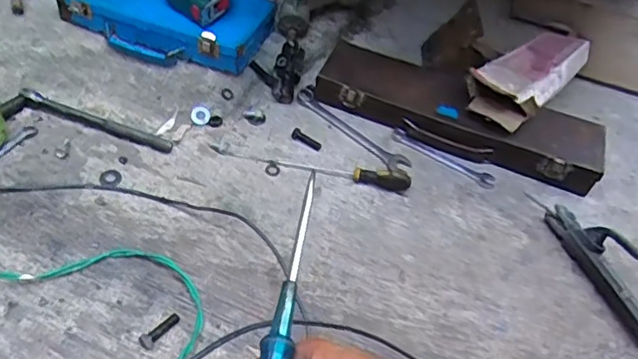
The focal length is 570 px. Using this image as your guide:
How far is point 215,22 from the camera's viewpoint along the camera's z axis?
2.861 feet

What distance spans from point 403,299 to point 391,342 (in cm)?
5.6

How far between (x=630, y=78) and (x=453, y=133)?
0.442 metres

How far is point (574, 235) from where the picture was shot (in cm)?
73.2

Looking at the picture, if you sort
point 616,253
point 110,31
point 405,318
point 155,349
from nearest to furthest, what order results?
point 155,349 → point 405,318 → point 616,253 → point 110,31

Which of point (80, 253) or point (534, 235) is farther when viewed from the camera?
point (534, 235)

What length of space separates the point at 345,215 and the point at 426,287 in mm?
137

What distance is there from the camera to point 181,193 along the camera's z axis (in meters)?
0.734

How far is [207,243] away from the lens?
689mm

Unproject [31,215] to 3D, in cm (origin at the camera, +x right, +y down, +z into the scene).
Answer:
(-34.9, 4.3, 69.1)

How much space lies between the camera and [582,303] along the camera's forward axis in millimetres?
702

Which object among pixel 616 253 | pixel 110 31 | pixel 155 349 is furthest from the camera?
pixel 110 31

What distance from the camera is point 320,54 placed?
3.222 feet

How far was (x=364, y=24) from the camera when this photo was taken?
1079mm

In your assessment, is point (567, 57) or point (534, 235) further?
point (567, 57)

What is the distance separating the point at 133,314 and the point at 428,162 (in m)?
0.449

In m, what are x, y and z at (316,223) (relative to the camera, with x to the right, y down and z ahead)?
(-0.003, 0.056, 0.725)

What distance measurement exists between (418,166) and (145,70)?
442 mm

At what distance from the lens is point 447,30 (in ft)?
3.169

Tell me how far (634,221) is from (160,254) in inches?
25.26

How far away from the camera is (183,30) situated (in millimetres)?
851

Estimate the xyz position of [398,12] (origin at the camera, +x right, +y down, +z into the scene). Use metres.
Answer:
(0.155, -0.327, 1.117)
